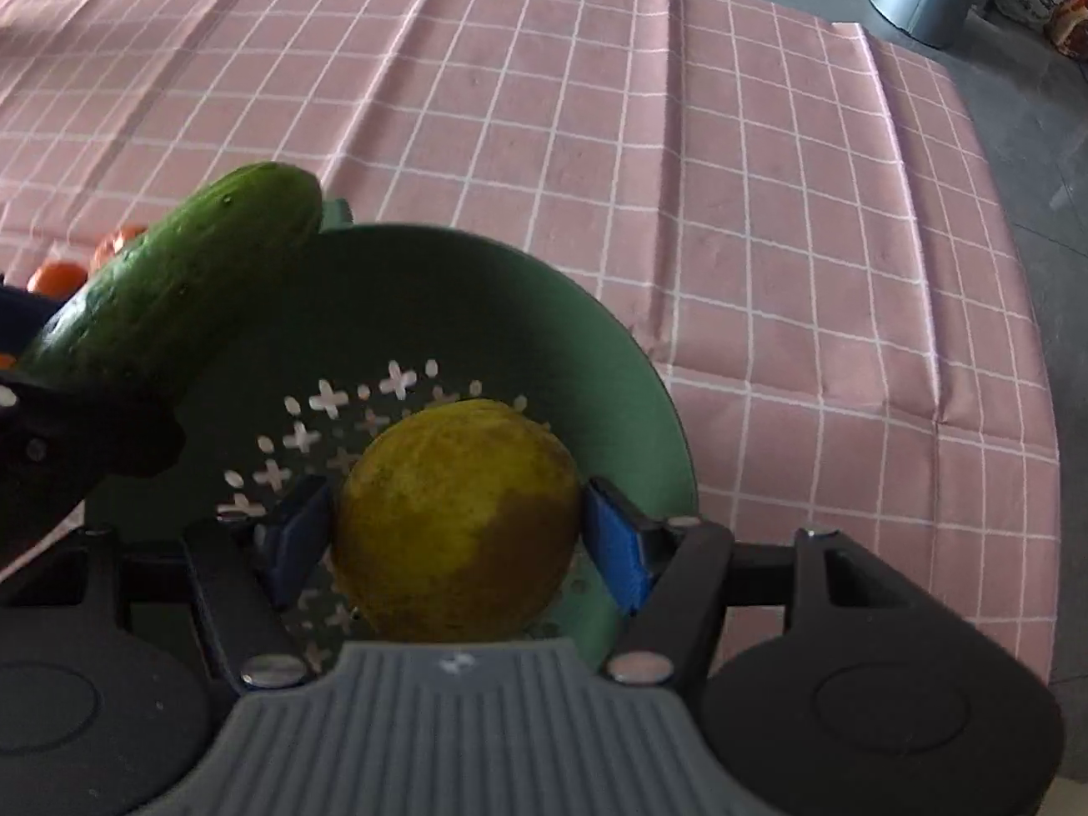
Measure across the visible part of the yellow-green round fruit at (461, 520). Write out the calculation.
Physical span ≈ 5.3 cm
Edge pixels: (335, 520), (579, 520)
Span in pixels = 579 - 335 = 244 px
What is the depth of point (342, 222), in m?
0.215
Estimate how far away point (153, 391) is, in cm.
12.9
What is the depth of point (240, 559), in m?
0.087
